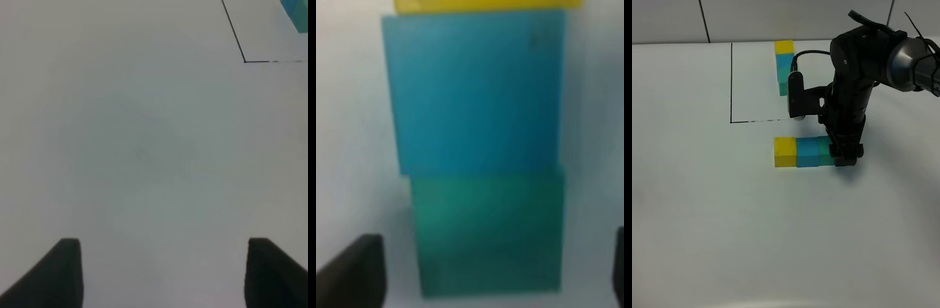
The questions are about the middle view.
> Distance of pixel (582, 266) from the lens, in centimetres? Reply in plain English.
The range from the camera to pixel (582, 266) is 15.7 cm.
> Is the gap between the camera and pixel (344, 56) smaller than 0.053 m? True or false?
false
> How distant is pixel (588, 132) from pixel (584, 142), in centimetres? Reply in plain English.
The direct distance between pixel (584, 142) and pixel (588, 132) works out to 0.4 cm.
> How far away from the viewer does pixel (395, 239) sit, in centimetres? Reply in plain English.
From where the picture was taken, pixel (395, 239) is about 14.8 cm away.
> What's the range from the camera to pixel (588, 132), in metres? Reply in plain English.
From where the picture was taken, pixel (588, 132) is about 0.138 m away.
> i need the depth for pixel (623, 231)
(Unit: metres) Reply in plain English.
Pixel (623, 231) has a depth from the camera of 0.111 m.
